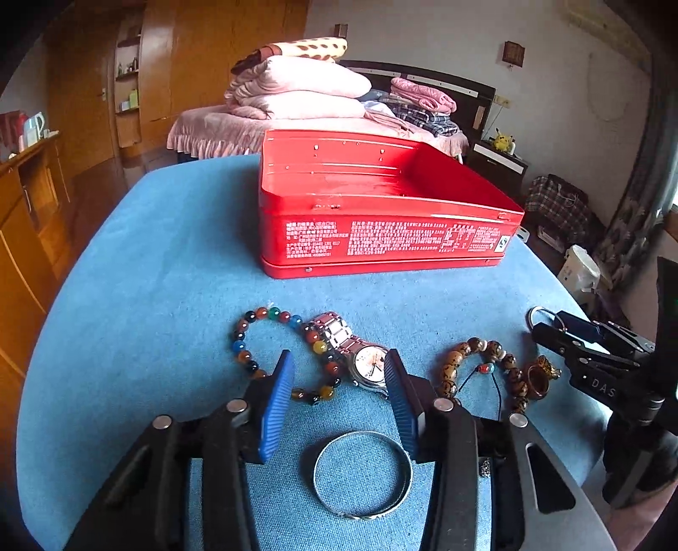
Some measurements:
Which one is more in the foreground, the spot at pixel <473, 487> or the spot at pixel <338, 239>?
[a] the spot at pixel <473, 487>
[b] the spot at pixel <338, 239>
a
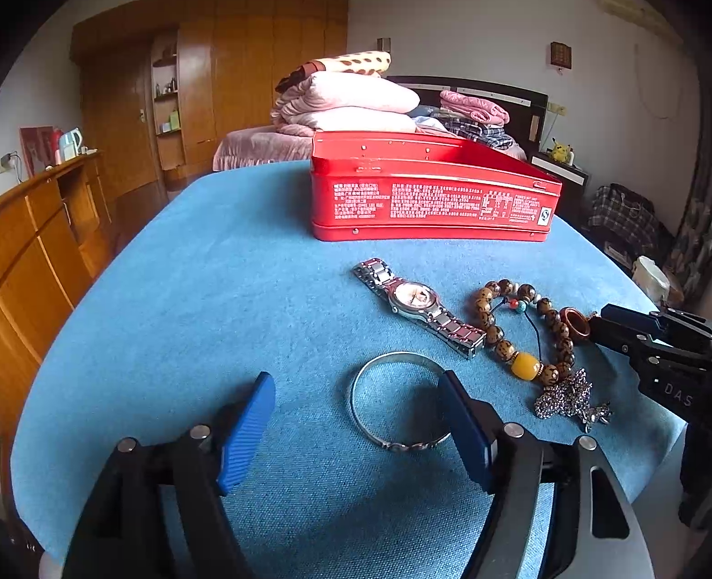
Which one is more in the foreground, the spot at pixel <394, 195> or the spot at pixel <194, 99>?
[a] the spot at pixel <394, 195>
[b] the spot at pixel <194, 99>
a
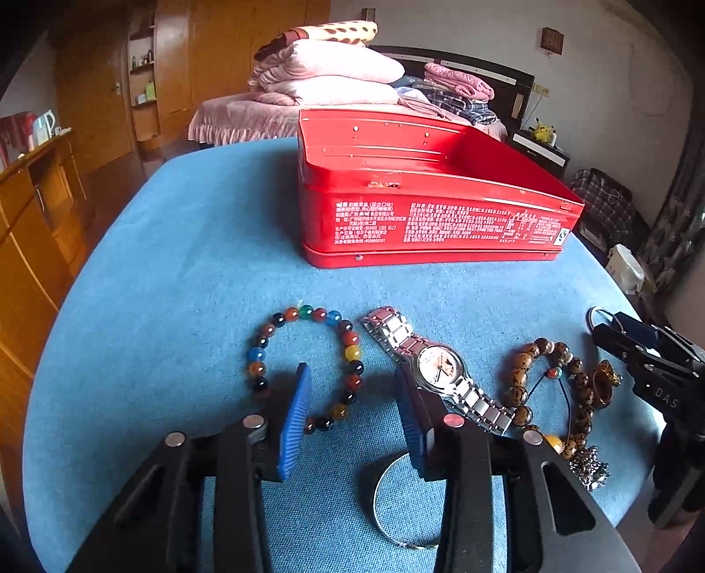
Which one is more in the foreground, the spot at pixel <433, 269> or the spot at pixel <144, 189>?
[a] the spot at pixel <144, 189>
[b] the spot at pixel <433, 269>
b
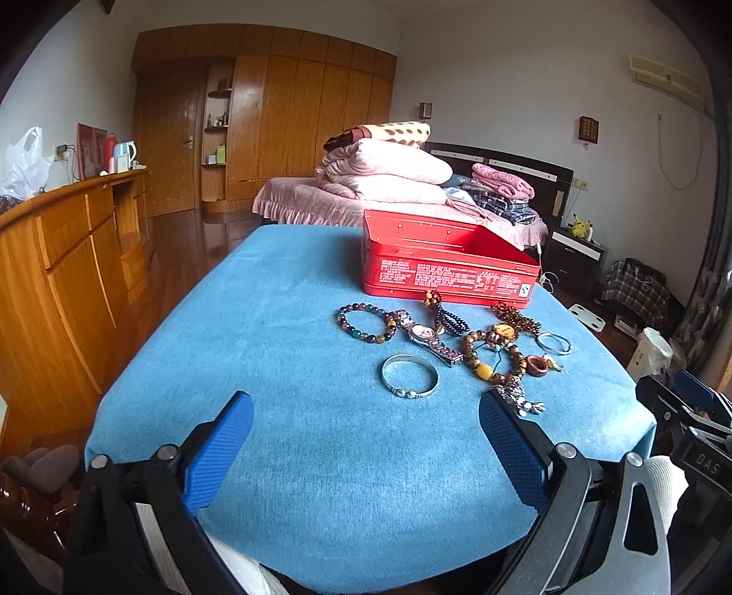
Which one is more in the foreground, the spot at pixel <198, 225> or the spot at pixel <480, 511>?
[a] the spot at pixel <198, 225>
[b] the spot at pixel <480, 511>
b
